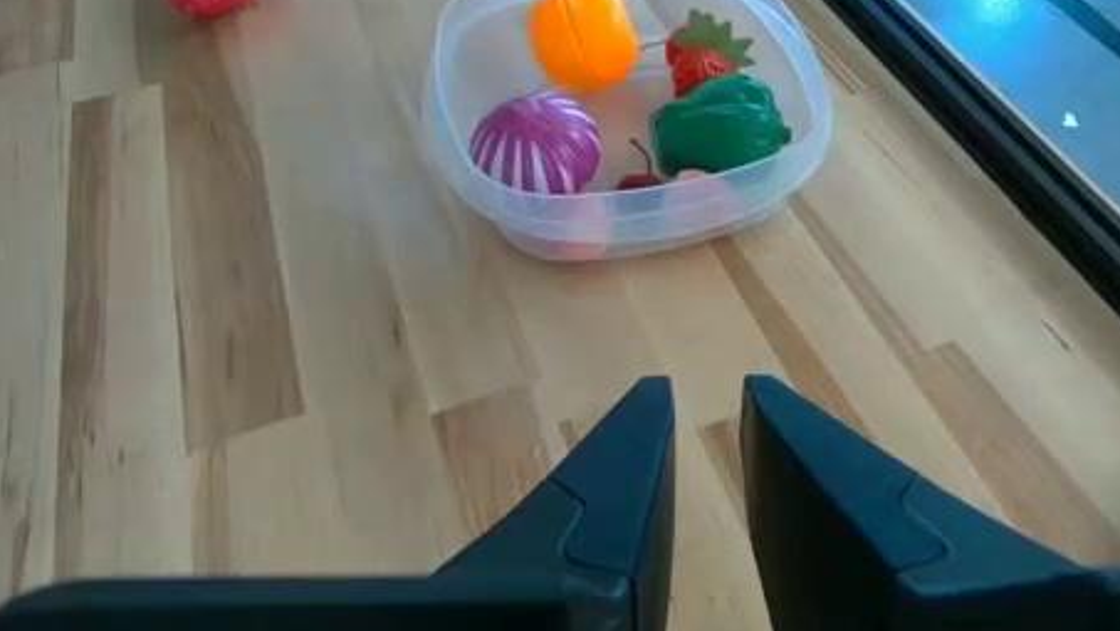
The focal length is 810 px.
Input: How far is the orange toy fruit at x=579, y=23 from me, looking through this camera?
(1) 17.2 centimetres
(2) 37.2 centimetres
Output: (2) 37.2 centimetres
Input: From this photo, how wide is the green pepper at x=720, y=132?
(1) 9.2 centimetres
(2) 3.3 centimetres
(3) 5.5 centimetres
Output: (3) 5.5 centimetres
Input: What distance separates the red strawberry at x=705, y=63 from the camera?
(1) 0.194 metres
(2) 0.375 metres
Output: (2) 0.375 metres
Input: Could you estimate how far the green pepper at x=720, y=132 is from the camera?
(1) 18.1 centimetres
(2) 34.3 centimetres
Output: (2) 34.3 centimetres
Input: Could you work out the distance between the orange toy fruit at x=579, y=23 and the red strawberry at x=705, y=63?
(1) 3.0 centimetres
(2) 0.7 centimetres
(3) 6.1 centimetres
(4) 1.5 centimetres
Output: (3) 6.1 centimetres
